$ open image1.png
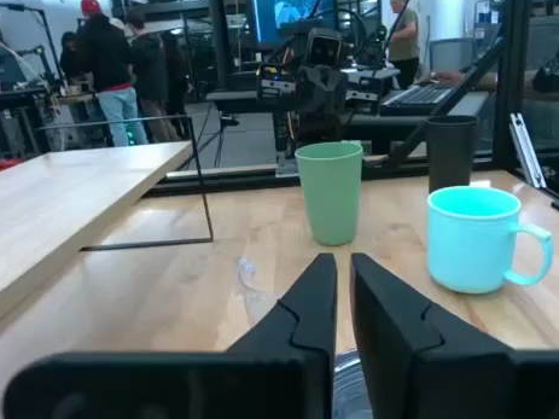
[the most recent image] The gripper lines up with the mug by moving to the right.
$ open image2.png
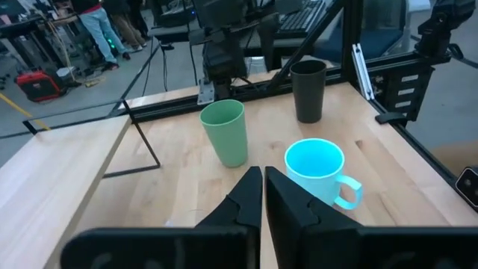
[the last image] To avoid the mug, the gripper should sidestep left.
